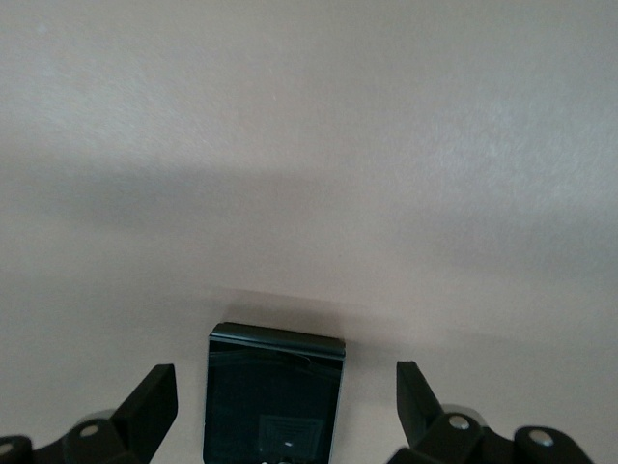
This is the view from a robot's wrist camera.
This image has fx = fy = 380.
From the camera, how far is the point at (227,117) (m)? Round it. Number only.
Answer: 0.19
Is the point at (548,107) located more distant from the camera compared to the point at (193,410)? Write 1 for yes and 0 for no.
Answer: 0
So how far away from us is the point at (437,94) in this picture (m)? Round it. Number only.
Answer: 0.18
From the camera's point of view, is the point at (155,307) more than 0.1 metres away? Write 1 for yes and 0 for no.
Answer: 1
Based on this photo, what's the distance between the point at (227,117) and the point at (437,94) (m)? Round it. Number only.
Answer: 0.11
How far back from the lens is the point at (238,296) (m)? Round it. Number only.
Answer: 0.21
